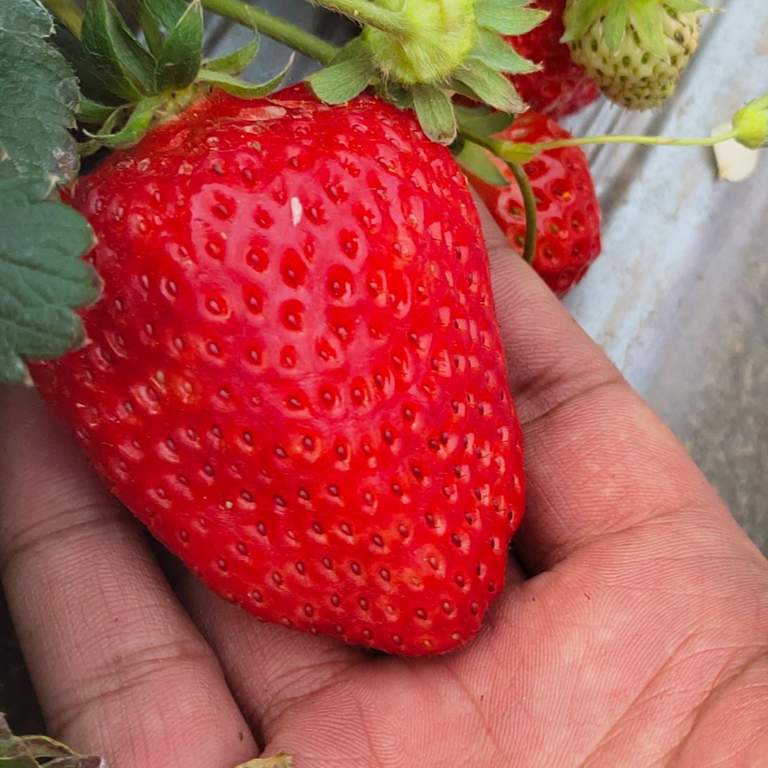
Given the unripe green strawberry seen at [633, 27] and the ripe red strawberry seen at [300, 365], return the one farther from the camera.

The unripe green strawberry is the more distant one.

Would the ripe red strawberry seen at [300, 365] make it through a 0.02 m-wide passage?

nope

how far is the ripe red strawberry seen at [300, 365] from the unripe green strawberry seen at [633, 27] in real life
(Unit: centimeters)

Just about 7.9 cm.

